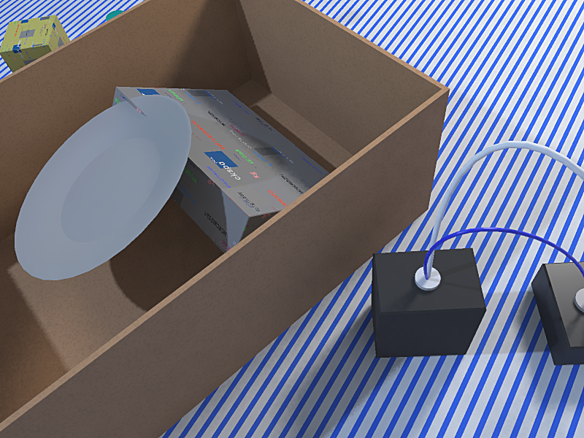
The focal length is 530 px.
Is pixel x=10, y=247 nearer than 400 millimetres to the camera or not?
no
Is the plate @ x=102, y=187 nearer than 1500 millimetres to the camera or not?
yes
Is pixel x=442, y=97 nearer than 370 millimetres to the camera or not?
no
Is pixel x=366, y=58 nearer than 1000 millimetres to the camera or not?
yes
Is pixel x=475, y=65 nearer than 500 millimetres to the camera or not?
no
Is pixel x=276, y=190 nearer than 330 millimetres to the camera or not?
no
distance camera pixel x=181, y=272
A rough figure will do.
around 713 millimetres
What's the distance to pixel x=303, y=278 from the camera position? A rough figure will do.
around 595 millimetres
